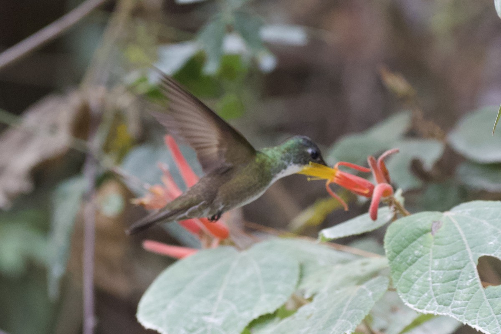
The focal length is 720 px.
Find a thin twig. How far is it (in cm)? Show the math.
Pixel: (310, 239)
Edges: (243, 223), (380, 256)
Span in pixels = sqrt((380 - 243)^2 + (256 - 223)^2) = 141 px
Actual span ≈ 5.6 cm
Depth = focal length * actual span / span in pixels = 720 * 5.6 / 141 = 28.6 cm
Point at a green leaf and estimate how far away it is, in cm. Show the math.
Pixel: (63, 227)
Edges: (51, 297), (72, 177)
Span in pixels = sqrt((72 - 51)^2 + (297 - 177)^2) = 122 px
Actual span ≈ 6.1 cm
Depth = focal length * actual span / span in pixels = 720 * 6.1 / 122 = 36.0 cm
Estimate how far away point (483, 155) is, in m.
0.31
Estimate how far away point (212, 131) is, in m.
0.24
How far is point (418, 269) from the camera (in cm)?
21.5
